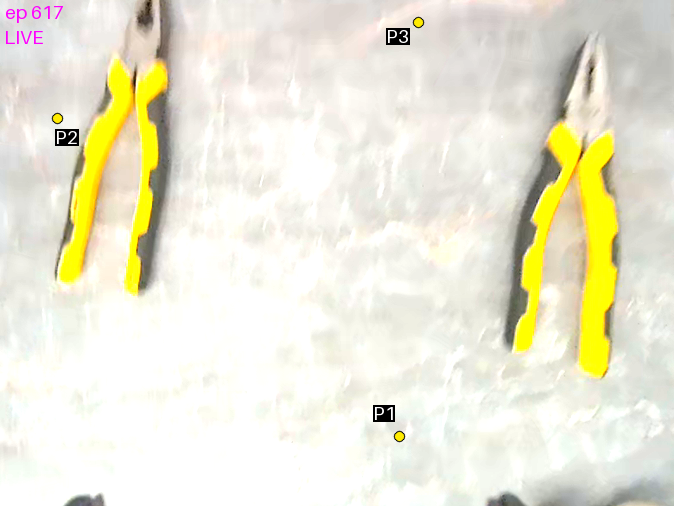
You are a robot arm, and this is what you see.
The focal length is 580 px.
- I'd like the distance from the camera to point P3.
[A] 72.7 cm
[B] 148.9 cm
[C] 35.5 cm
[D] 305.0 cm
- [C]
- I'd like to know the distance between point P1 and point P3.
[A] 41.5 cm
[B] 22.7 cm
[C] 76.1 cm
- [B]
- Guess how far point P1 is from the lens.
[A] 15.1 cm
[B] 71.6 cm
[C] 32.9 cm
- [C]
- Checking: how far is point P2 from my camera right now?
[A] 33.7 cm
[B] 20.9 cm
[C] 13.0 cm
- [A]
